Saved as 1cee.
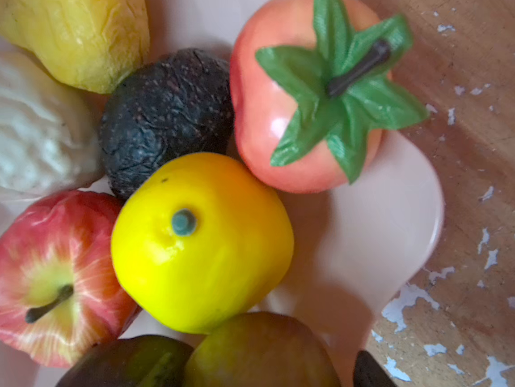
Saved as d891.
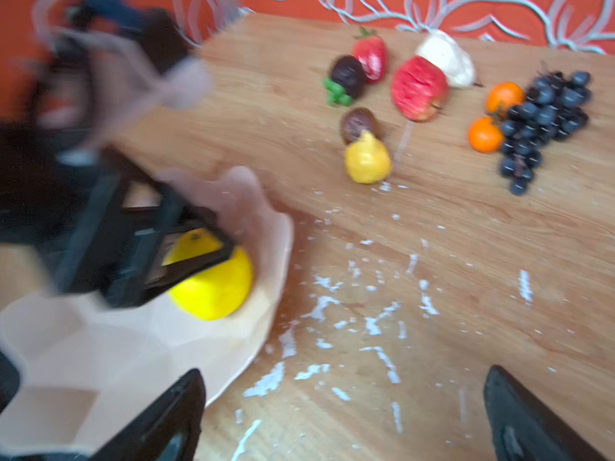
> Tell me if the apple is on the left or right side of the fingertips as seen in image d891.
right
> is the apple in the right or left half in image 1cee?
left
